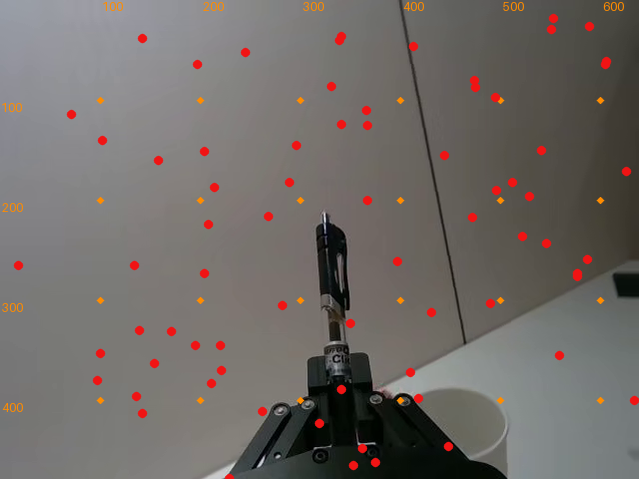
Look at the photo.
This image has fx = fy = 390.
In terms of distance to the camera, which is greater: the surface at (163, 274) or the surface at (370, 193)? surface at (370, 193)
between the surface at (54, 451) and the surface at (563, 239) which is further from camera surface at (563, 239)
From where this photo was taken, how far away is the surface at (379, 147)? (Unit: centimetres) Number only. 56.1
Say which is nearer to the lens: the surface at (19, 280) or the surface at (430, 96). surface at (19, 280)
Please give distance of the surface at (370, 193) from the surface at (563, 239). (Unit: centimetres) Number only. 42.5
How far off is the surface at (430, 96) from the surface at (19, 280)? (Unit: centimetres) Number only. 57.3
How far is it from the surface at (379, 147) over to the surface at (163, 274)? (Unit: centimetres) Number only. 34.0
